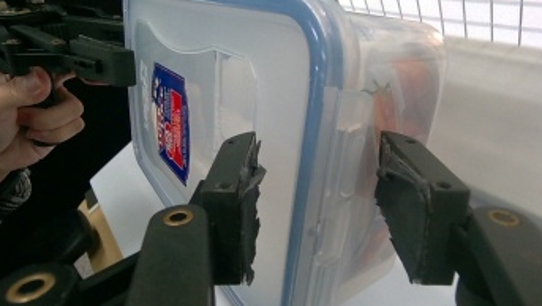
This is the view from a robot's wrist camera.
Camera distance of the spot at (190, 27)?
Approx. 0.16 m.
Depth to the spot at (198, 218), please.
Approx. 0.07 m.
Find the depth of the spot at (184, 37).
Approx. 0.17 m.
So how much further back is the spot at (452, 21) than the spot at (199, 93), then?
Approx. 0.20 m.
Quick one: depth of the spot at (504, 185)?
Approx. 0.24 m.
